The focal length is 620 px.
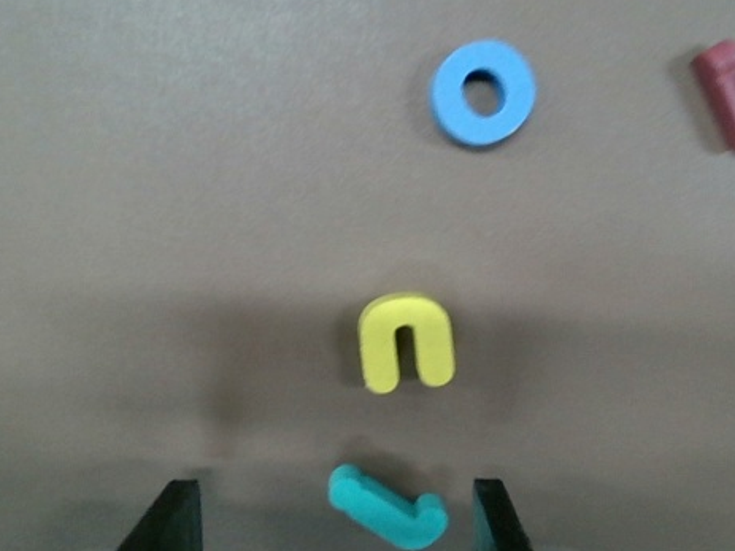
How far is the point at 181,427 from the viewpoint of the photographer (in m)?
0.162

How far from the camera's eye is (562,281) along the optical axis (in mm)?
163

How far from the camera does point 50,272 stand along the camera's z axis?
153 millimetres

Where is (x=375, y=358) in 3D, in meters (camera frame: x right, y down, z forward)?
(0.002, 0.021, 0.154)

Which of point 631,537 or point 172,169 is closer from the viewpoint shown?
point 172,169

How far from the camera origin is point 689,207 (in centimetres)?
16.2

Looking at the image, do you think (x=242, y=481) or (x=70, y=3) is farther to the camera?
(x=242, y=481)

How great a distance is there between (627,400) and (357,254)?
0.085 m

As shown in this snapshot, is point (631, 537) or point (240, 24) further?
point (631, 537)

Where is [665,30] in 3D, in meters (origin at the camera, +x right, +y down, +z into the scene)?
(0.076, -0.062, 0.154)

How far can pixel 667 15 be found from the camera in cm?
15.3

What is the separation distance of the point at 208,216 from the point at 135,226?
0.018m

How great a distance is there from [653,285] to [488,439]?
0.061 meters

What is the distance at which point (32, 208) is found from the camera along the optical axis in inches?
5.94

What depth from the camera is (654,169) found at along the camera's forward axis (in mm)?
159

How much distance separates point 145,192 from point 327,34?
0.195 feet

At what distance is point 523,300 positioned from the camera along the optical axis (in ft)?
0.534

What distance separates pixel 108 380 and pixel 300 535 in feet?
0.218

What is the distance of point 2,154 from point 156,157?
0.037 metres

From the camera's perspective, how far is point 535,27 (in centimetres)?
15.2

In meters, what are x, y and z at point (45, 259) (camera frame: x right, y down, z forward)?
(-0.080, -0.004, 0.153)
